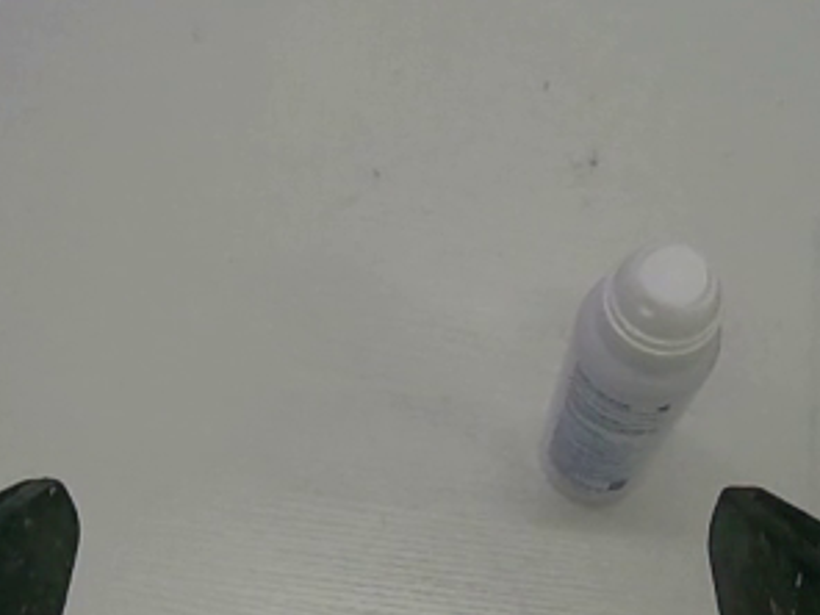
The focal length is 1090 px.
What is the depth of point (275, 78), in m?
0.492
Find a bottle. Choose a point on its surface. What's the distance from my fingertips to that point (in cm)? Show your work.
Where the fingertips would meet: at (392, 505), depth ≈ 14.9 cm
Bottle: at (633, 372), depth ≈ 29.8 cm
Forward = object depth − fingertip depth = 29.8 − 14.9 = 14.9 cm
Right of the fingertips ≈ 6.1 cm
Down from the fingertips ≈ -1.9 cm
Straight-line distance = √(forward² + right² + down²) = √(14.9² + 6.1² + (-1.9)²) = 16.2 cm
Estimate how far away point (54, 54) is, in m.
0.497
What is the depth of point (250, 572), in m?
0.411
